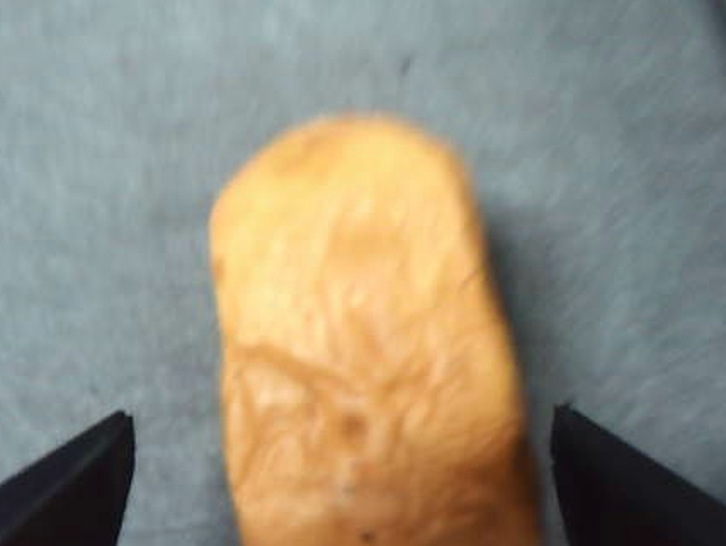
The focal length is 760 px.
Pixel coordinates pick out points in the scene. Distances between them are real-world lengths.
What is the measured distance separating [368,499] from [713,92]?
130 millimetres

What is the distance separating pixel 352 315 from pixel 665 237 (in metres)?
0.089

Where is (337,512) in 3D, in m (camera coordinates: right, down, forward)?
(-0.004, 0.035, 0.112)

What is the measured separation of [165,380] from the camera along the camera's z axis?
15.9 cm

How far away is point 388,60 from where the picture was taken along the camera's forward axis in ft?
0.585

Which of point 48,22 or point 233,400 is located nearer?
point 233,400

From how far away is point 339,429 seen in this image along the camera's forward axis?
0.115m

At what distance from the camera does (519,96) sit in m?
0.178

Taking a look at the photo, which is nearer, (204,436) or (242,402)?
(242,402)

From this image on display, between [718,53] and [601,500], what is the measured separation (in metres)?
0.126

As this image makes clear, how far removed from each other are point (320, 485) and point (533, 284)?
0.248ft

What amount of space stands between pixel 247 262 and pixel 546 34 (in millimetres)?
103

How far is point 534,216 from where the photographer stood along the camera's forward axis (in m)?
0.172

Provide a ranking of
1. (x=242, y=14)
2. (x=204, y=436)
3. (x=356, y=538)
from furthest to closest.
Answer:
(x=242, y=14), (x=204, y=436), (x=356, y=538)

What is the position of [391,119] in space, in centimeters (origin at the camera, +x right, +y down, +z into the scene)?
(0.7, -3.5, 17.5)

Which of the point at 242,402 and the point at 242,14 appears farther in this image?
the point at 242,14

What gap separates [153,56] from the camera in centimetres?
17.5

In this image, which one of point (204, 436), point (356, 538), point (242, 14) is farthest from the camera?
point (242, 14)

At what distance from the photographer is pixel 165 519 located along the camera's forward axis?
0.152 meters

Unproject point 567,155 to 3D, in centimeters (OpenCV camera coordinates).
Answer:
(4.6, -2.7, 17.6)

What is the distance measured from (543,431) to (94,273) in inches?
3.95

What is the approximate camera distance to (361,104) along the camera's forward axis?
17.5 cm

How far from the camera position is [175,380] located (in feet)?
0.521
